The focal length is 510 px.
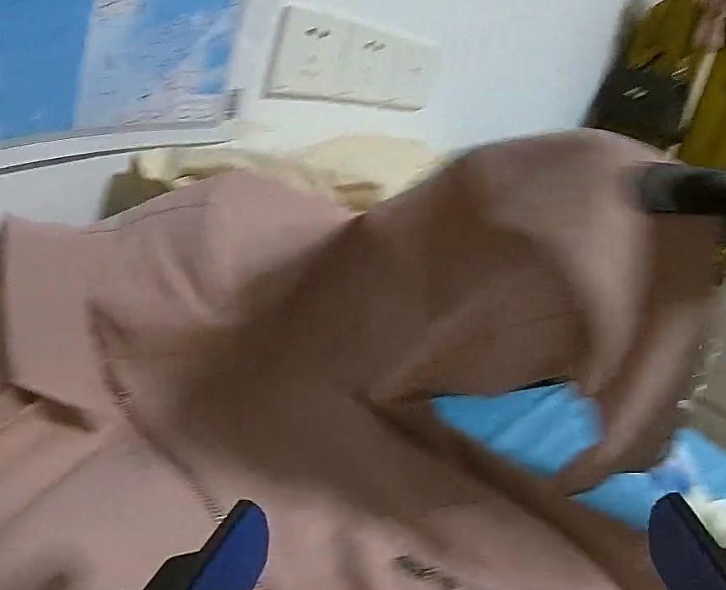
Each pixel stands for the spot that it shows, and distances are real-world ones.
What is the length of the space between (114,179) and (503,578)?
378mm

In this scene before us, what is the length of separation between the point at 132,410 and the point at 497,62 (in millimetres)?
642

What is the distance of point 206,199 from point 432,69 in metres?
0.396

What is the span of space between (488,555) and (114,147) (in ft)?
1.225

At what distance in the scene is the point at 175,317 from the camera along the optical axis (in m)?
0.274

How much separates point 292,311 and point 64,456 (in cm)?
15.7

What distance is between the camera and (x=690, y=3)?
0.839 meters

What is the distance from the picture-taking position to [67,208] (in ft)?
1.086

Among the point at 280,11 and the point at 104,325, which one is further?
the point at 280,11

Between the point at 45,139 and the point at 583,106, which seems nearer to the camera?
the point at 45,139

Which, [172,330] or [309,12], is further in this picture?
[309,12]

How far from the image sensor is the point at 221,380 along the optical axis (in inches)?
11.22

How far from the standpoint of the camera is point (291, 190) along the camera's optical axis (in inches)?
12.55

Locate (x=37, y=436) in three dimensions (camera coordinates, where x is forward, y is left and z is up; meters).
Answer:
(0.241, 0.192, -0.071)

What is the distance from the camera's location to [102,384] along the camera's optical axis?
0.846 feet

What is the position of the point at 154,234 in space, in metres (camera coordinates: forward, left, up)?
(0.280, 0.123, 0.038)

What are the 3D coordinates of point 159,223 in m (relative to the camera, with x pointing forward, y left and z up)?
(0.282, 0.121, 0.044)

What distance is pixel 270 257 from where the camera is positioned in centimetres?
29.0

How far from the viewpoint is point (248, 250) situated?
28.9 cm

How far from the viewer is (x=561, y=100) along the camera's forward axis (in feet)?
2.822

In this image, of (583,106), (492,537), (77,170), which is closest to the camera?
(492,537)

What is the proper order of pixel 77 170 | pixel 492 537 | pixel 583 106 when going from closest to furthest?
pixel 492 537
pixel 77 170
pixel 583 106

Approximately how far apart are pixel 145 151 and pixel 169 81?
2.26 inches
